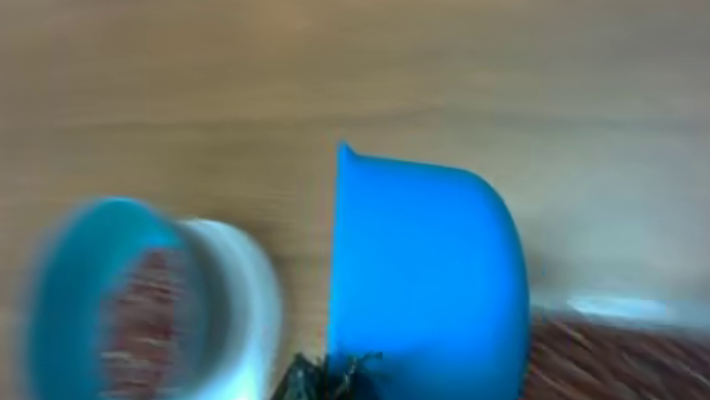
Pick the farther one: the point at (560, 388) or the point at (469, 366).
The point at (560, 388)
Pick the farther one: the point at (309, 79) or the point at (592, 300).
The point at (309, 79)
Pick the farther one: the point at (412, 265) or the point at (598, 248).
The point at (598, 248)
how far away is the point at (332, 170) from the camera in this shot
39.0 cm
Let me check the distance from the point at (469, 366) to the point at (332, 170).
29.4 cm
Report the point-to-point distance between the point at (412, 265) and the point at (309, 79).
33.6 cm
